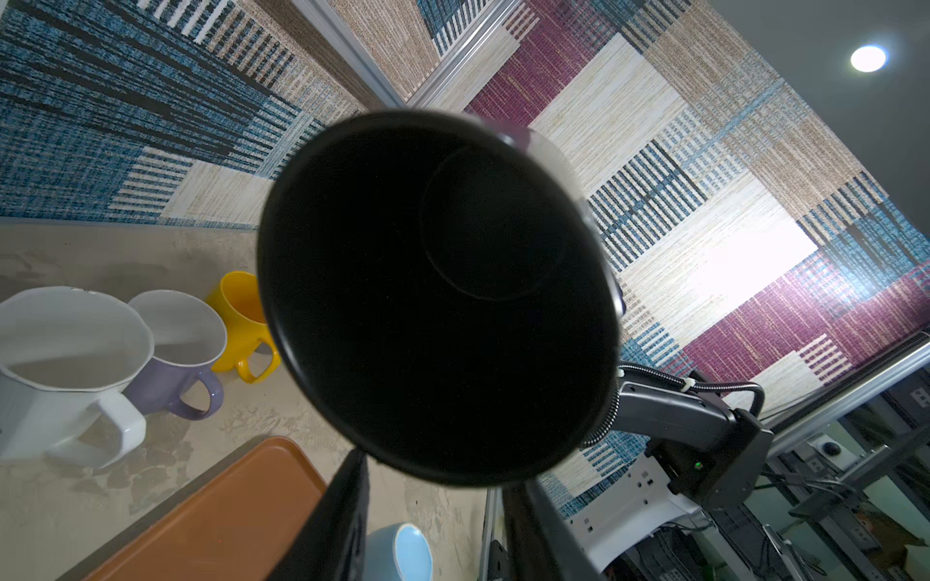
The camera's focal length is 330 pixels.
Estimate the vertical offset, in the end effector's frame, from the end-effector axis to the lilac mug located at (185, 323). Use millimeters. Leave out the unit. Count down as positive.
111
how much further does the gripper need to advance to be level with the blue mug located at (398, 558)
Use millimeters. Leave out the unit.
105
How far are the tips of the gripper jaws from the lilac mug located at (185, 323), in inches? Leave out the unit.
15.2
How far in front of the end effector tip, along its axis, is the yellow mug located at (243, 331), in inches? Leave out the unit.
9.9
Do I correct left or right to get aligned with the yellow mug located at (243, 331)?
left
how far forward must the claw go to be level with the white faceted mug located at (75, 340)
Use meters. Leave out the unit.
0.147
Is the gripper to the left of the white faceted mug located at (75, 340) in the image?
Nope
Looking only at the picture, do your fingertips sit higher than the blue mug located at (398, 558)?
Yep
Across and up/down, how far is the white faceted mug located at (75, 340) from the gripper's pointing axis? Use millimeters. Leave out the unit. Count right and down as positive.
[-284, 64]
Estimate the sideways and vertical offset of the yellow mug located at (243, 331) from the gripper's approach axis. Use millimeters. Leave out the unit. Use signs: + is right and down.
[-229, 130]
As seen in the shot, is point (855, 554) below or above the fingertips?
Below
